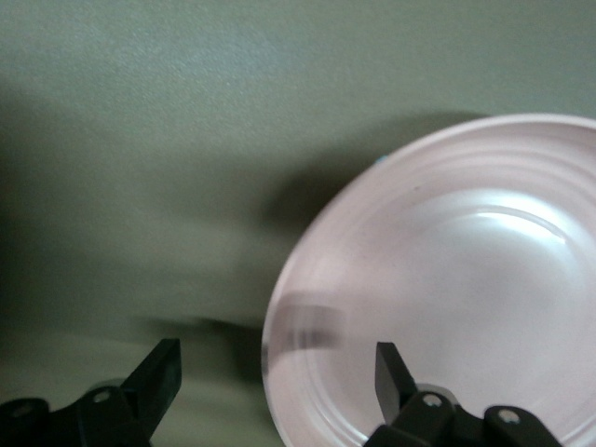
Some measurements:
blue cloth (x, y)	Blue cloth not visible.
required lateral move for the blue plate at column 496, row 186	Not in the image.
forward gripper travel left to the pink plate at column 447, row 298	0.007 metres.
